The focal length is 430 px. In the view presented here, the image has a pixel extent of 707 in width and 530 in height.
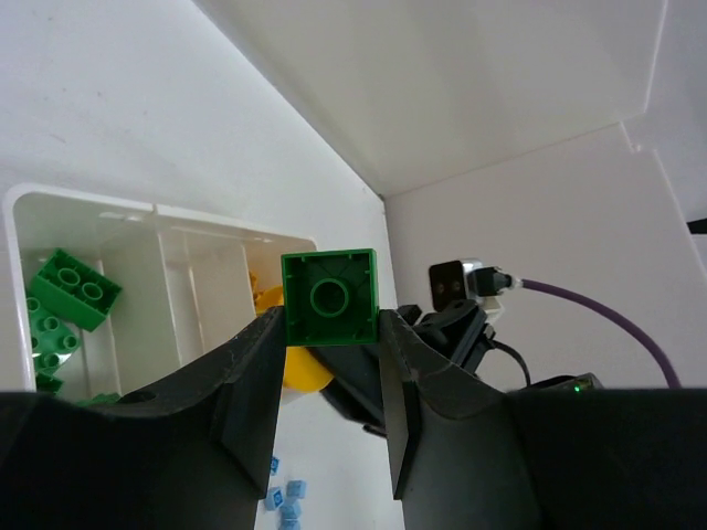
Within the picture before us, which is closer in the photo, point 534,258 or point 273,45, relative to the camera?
point 273,45

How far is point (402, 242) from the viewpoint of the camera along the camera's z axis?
38.94 inches

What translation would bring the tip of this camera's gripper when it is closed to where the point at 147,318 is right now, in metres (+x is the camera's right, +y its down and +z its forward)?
(-0.135, 0.016, 0.142)

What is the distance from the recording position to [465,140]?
2.795 ft

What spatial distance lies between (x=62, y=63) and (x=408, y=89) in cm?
51.0

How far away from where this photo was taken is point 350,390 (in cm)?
24.8

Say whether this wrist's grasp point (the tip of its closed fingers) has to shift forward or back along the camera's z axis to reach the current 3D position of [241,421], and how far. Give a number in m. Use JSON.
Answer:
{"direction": "back", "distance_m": 0.063}

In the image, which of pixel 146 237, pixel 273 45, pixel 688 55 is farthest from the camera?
pixel 688 55

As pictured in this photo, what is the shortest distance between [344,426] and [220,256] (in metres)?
0.319

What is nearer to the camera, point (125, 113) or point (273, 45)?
point (125, 113)

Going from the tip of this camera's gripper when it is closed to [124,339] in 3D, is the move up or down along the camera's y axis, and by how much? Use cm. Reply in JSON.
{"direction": "down", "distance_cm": 3.2}

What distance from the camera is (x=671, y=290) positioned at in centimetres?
73.3

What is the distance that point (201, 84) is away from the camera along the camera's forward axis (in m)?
0.480

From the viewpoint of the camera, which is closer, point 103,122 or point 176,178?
point 103,122

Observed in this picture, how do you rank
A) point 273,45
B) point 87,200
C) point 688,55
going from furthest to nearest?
point 688,55 → point 273,45 → point 87,200

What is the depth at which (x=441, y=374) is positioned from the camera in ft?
0.288

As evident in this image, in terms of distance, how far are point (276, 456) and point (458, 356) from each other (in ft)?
0.861

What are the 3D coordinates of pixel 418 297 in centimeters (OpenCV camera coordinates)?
(13.4, 5.7, 93.6)

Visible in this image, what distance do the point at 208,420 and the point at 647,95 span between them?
3.131 ft

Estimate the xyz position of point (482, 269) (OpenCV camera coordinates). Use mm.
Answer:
(99, -1, 338)

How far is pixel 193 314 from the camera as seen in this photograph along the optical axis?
1.255ft

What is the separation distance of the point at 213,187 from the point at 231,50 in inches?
8.66

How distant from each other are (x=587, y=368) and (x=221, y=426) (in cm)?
82.1

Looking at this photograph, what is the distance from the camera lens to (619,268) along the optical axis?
0.776 meters

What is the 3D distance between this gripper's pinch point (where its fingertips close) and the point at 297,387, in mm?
125

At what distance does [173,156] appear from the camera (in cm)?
41.5

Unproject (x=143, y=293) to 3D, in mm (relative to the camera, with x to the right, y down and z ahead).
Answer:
(-145, 15, 293)
